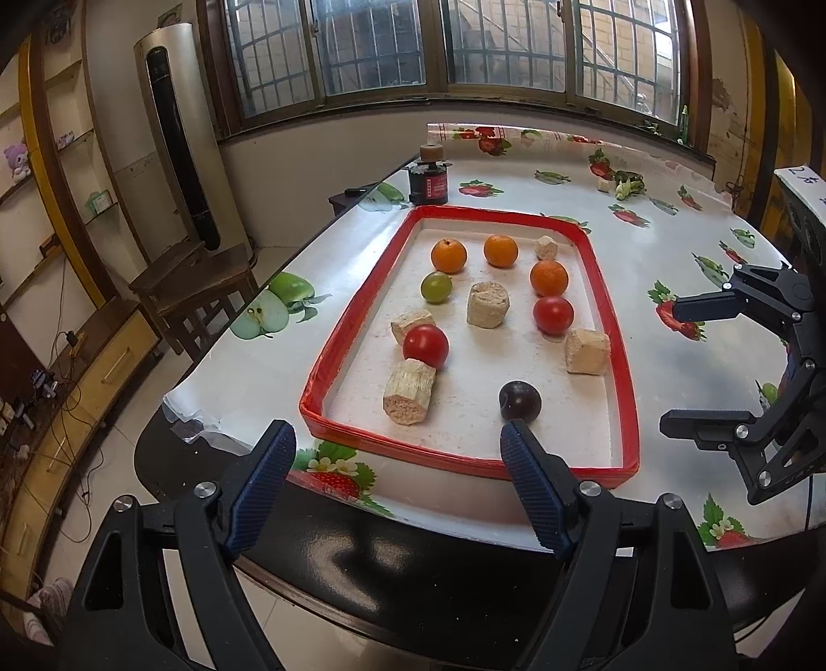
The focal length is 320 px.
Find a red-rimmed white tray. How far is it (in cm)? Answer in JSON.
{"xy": [586, 422], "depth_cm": 18.1}
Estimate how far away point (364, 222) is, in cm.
39.6
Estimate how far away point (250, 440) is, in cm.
19.4
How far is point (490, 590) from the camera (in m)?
0.117
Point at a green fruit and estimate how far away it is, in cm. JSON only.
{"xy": [437, 285], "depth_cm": 26.6}
